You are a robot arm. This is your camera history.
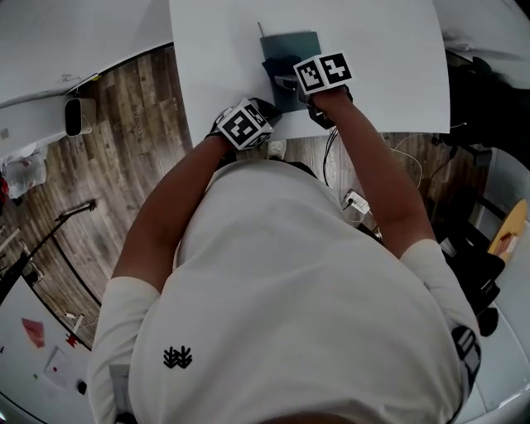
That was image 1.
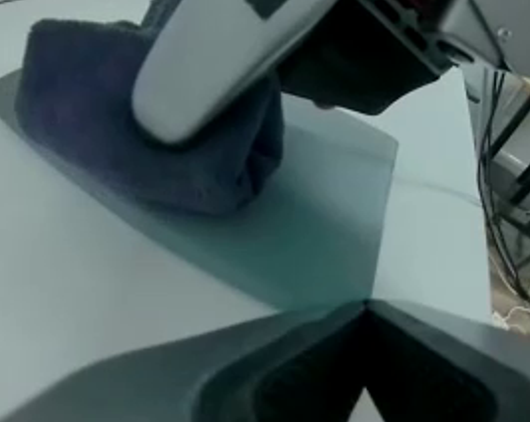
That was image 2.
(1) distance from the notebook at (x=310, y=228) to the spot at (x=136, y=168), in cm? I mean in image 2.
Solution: 7.8 centimetres
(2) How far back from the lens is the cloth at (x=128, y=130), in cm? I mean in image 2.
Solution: 11.9 centimetres
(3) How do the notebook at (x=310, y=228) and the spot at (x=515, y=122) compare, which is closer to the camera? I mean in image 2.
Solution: the notebook at (x=310, y=228)
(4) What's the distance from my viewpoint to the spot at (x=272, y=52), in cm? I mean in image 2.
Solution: 9.4 centimetres
